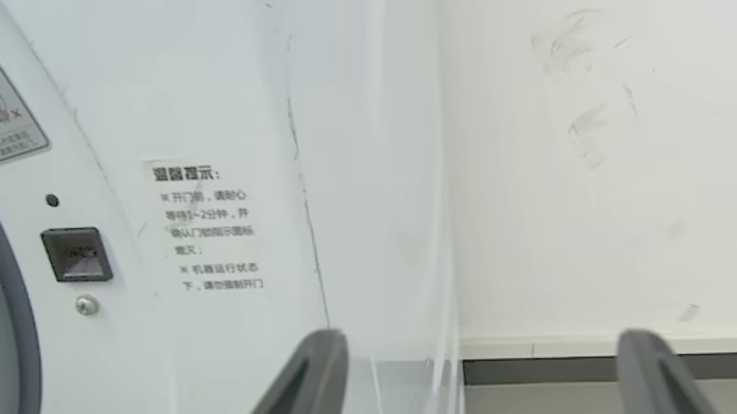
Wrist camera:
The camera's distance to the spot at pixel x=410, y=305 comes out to 0.457 meters.
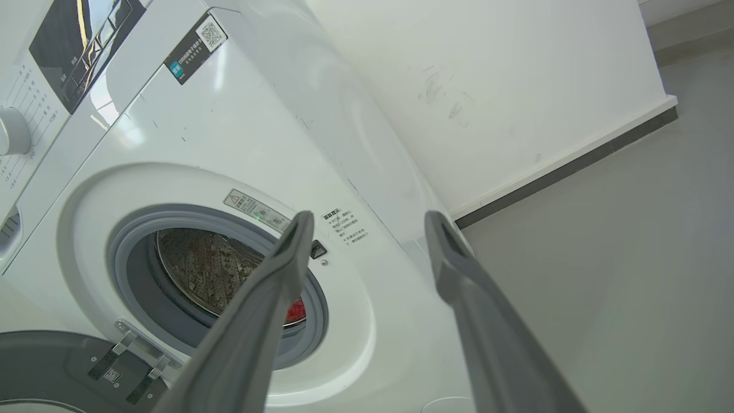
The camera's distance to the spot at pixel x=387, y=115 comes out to 0.863 meters.
